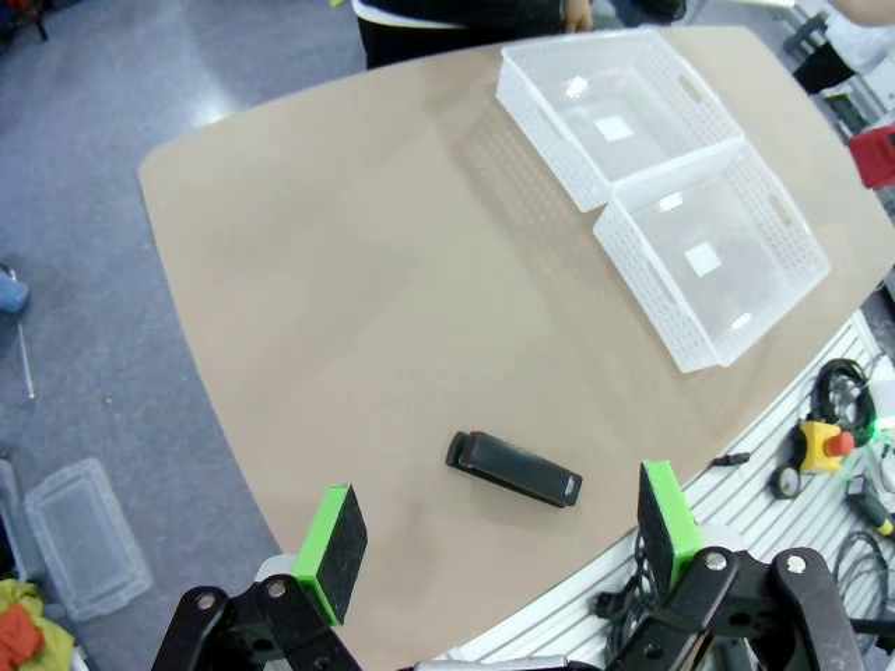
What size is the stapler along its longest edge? Around 12.4 cm, longest side.
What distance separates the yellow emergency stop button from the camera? I'd say 62.4 cm.
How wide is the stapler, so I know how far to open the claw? Around 3.6 cm, I'd say.
